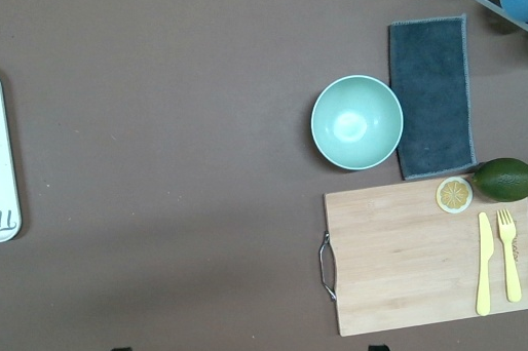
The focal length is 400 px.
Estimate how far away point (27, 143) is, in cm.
59.2
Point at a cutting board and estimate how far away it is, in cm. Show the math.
Position in the image: (405, 255)
Endpoints: (422, 181), (440, 321)
Apparent span = sqrt((440 - 422)^2 + (321 - 181)^2) = 141 px
Actual span: about 23.4 cm
Depth = focal length * actual span / apparent span = 400 * 23.4 / 141 = 66.4 cm
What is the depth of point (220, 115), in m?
0.602
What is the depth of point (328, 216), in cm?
62.0
